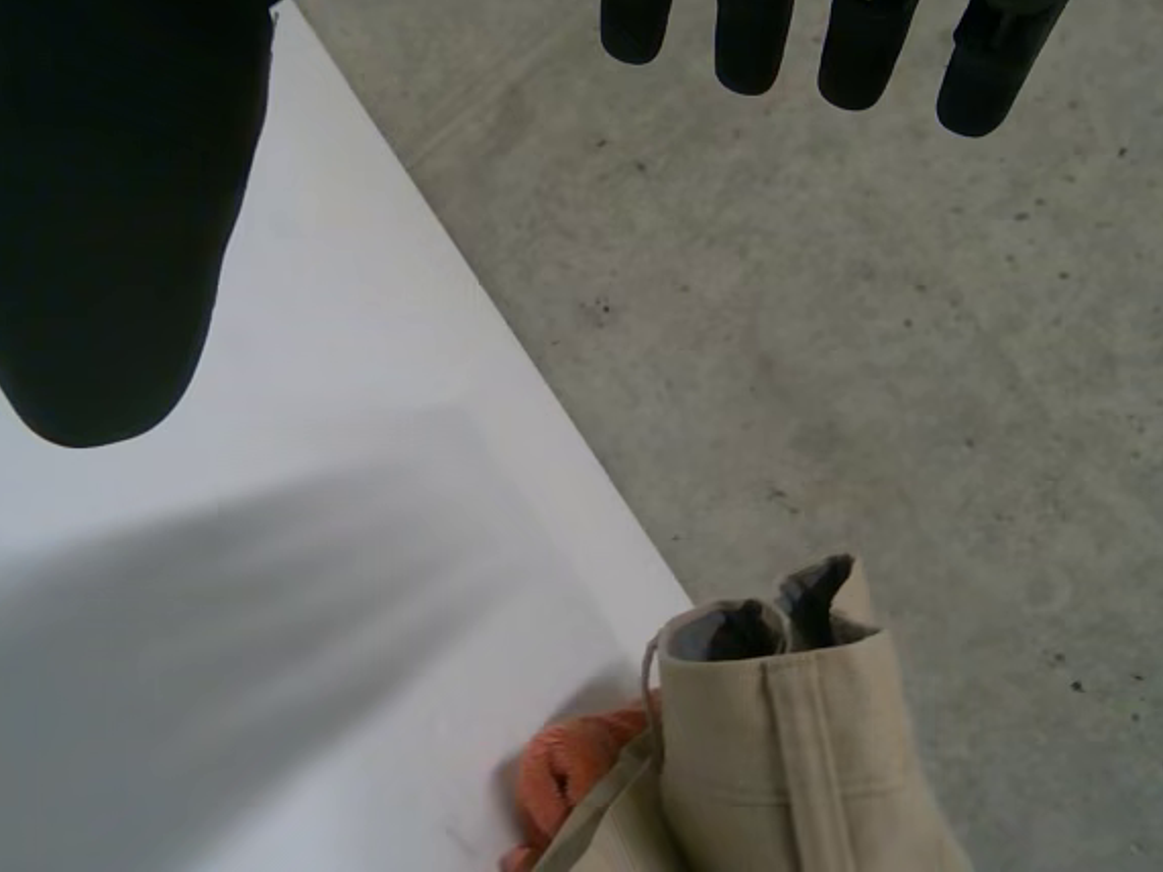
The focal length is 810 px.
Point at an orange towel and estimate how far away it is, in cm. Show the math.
Position in the image: (571, 754)
Opposite edges: (526, 749), (583, 796)
Apparent span = √((583 − 526)² + (796 − 749)²) = 74 px
Actual span ≈ 2.6 cm
Distance from the camera = focal length × actual span / apparent span = 810 × 2.6 / 74 = 28.5 cm
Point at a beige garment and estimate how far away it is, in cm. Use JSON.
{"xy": [793, 769], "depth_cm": 20.9}
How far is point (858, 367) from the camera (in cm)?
61.0
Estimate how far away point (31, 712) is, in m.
0.192
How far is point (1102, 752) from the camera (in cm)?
57.5
